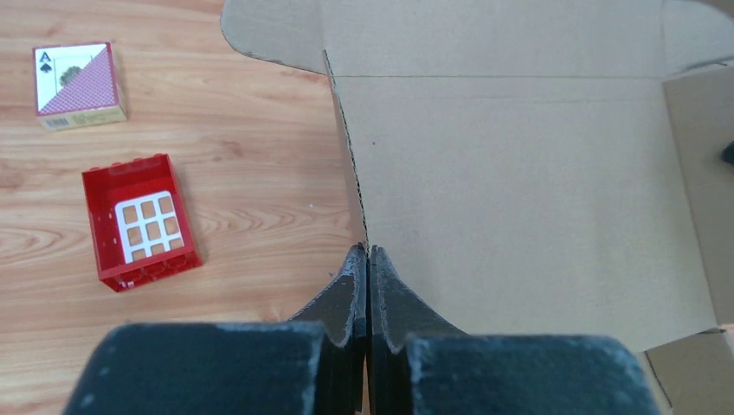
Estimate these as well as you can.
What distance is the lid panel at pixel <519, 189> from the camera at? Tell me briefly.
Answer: The depth is 8.7 inches.
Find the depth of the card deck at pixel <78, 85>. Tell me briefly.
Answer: Looks like 13.7 inches.
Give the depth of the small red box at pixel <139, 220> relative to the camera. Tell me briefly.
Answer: Approximately 12.4 inches.
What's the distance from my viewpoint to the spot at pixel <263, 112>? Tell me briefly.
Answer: Approximately 15.7 inches.
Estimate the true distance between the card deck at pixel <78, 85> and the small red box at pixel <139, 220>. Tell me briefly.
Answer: Around 6.0 inches.
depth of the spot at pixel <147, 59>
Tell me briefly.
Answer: Its depth is about 15.9 inches.
